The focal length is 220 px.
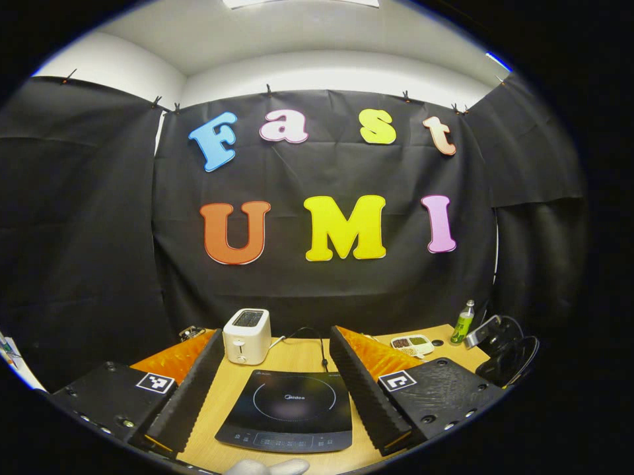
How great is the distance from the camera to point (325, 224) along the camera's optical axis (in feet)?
2.84

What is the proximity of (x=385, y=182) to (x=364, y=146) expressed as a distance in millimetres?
214

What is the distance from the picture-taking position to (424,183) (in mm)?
890

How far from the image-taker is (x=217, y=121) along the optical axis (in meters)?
0.84

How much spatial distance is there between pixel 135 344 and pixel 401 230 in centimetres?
129.7

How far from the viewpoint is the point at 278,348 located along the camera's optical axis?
670 mm

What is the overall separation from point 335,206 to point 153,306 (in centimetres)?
95.0

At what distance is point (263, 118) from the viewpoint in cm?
86.4

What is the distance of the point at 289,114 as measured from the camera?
87.3 centimetres

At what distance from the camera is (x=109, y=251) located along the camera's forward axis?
0.51 m

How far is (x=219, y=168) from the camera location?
0.84 meters

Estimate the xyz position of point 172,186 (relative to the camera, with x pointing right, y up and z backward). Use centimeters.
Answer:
(-66.5, 28.3, -79.5)

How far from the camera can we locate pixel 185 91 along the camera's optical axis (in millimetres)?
892

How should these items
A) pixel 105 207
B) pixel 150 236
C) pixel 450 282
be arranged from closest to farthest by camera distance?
pixel 105 207
pixel 150 236
pixel 450 282

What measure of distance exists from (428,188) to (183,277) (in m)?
1.21

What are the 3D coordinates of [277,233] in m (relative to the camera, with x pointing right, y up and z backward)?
(-0.159, 0.017, -0.845)

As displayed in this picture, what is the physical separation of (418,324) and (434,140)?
1054 mm

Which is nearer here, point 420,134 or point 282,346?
point 282,346

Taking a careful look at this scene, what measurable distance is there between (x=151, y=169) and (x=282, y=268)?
2.727 feet

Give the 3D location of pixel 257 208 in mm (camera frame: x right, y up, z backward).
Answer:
(-245, 140, -841)

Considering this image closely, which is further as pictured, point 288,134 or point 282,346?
point 288,134

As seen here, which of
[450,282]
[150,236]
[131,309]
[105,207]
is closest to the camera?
[105,207]

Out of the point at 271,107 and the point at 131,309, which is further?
the point at 271,107
